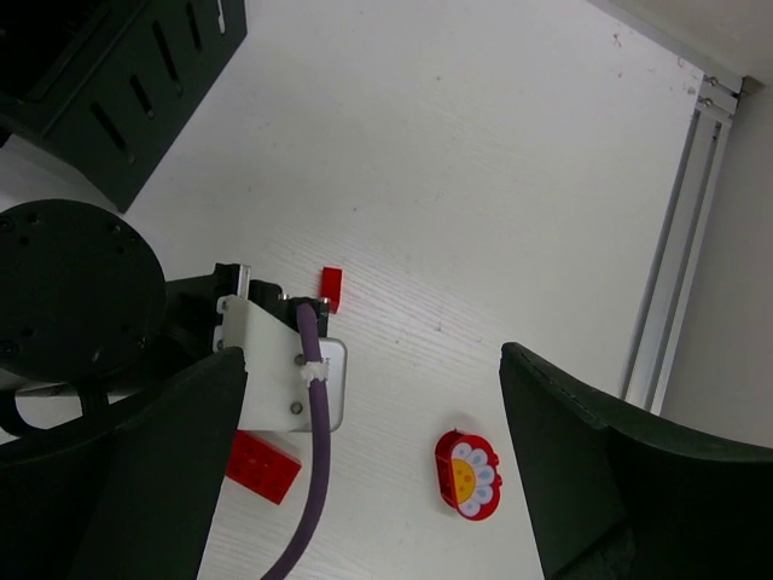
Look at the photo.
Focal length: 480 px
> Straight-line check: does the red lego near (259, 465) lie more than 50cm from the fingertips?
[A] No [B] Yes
A
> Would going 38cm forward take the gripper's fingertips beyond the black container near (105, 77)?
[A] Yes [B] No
A
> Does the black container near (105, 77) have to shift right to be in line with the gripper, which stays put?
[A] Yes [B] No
A
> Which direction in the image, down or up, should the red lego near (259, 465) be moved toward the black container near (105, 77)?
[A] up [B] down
A
